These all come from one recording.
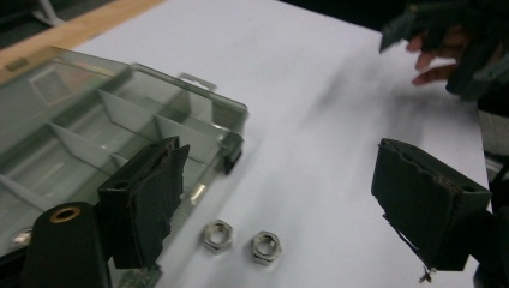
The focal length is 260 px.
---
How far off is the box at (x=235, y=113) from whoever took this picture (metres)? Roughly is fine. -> Approx. 0.24 meters
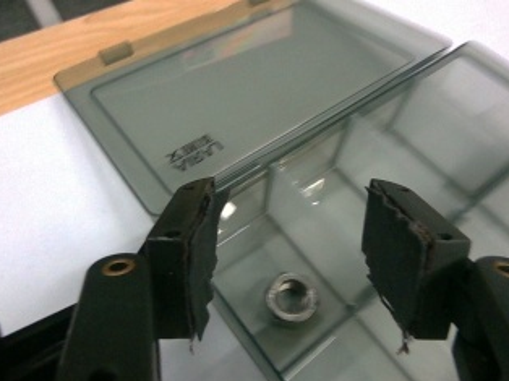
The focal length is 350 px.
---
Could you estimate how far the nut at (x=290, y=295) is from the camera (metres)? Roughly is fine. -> Approx. 0.16 meters
